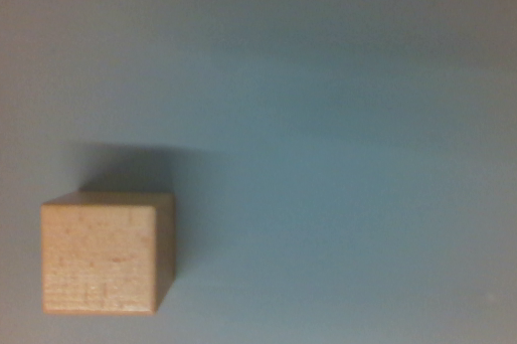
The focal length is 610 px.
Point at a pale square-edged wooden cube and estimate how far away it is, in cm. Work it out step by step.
Position in the image: (107, 241)
Edge pixels: (42, 252), (174, 252)
Apparent span = 174 - 42 = 132 px
Real span ~ 5.7 cm
Distance = focal length * real span / apparent span = 610 * 5.7 / 132 = 26.3 cm
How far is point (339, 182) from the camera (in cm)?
28.6
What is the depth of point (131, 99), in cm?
28.1
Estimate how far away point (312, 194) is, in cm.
28.6
